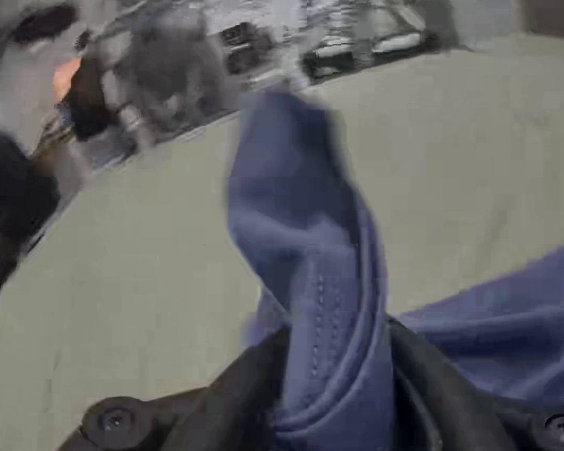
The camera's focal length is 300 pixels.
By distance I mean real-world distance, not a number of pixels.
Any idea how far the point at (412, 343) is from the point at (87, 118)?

169.9 cm.

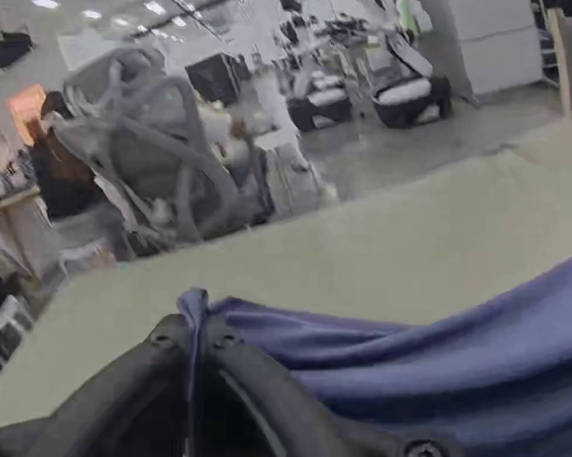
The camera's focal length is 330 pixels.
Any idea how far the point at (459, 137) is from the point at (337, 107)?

153.7 cm.

